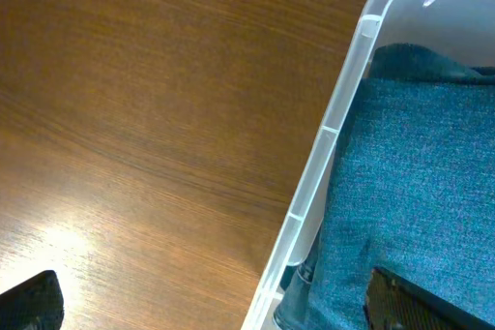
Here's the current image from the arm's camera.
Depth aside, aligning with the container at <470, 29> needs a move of 21 centimeters right and 7 centimeters up.
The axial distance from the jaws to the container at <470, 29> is 21 centimeters.
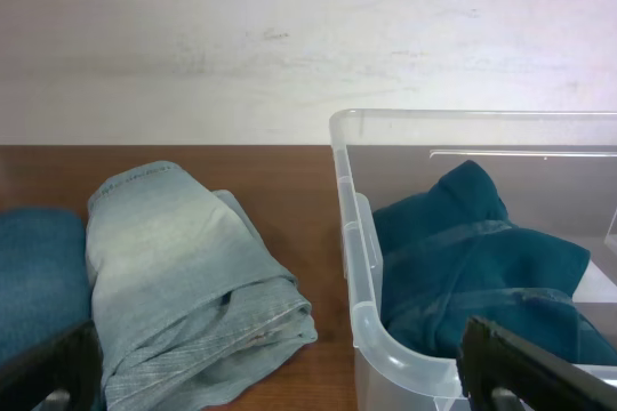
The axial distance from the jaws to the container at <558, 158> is 27 centimeters.
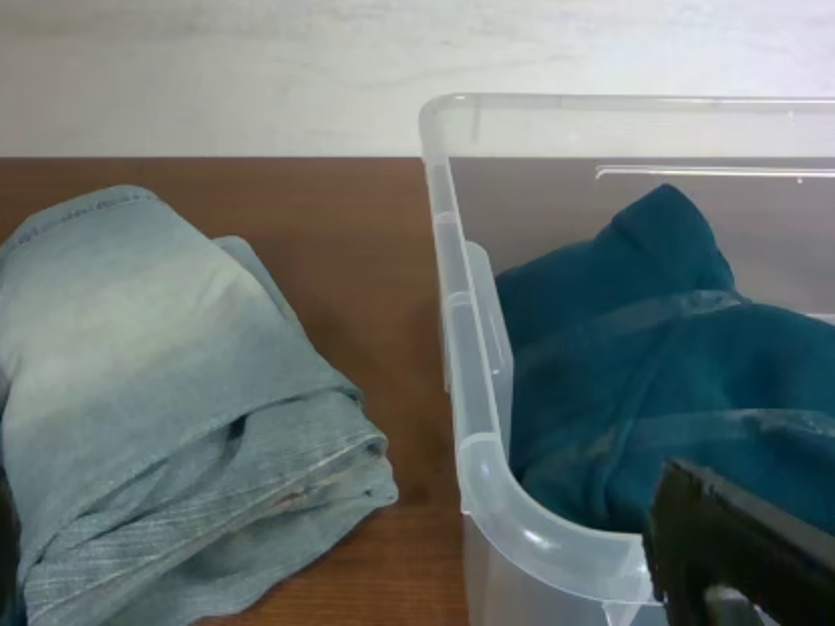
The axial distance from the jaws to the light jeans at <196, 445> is 13 centimeters.
